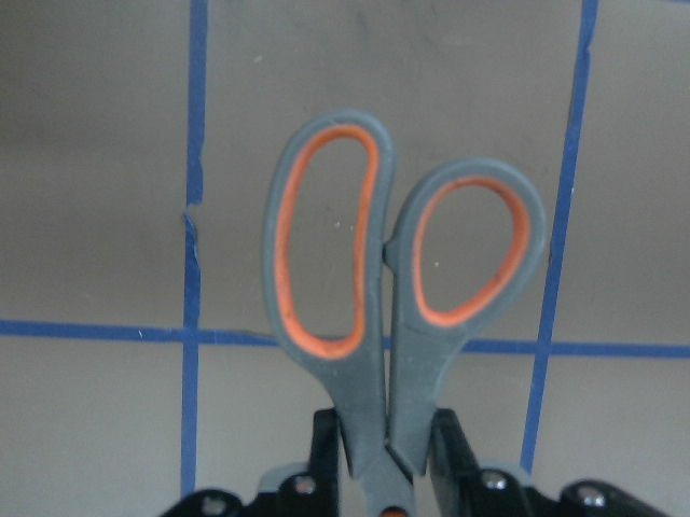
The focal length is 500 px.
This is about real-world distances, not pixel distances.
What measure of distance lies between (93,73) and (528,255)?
27.0 centimetres

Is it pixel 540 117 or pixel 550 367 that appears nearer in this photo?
pixel 540 117

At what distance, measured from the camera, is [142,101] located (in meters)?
0.298

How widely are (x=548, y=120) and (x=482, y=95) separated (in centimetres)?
4.7

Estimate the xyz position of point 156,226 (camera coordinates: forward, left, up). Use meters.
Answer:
(0.312, 0.118, 0.021)

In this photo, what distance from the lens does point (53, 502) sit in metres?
0.336

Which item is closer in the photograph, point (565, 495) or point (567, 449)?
point (565, 495)

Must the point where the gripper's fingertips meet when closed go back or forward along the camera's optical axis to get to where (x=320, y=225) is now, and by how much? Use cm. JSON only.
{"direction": "forward", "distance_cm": 16.1}

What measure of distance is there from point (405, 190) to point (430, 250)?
4.3 centimetres

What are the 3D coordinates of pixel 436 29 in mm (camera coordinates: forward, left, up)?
(307, -55, 142)

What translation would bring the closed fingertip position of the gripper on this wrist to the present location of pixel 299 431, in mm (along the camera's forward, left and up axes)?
(183, 44, -60)

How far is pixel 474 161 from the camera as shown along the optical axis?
0.312 meters

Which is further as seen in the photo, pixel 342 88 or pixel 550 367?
pixel 550 367

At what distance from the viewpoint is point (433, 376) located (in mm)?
143

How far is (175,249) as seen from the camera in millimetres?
315

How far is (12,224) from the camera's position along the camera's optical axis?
303 mm

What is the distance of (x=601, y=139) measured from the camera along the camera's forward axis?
1.076ft

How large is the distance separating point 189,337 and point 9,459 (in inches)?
5.72

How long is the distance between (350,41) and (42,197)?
0.210 m

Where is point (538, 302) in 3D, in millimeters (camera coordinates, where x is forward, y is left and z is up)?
(343, -132, -29)

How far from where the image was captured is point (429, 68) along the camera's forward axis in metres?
0.311

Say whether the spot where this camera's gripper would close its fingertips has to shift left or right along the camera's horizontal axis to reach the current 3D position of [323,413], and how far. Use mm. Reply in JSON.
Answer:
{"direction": "left", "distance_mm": 19}

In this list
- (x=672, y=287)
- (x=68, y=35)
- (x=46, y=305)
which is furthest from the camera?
(x=672, y=287)

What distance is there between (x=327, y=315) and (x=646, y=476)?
0.274 metres

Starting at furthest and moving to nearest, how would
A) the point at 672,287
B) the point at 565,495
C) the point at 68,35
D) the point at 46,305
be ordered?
the point at 672,287 → the point at 46,305 → the point at 68,35 → the point at 565,495

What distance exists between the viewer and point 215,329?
32.6 cm

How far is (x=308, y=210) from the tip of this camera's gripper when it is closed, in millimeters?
185
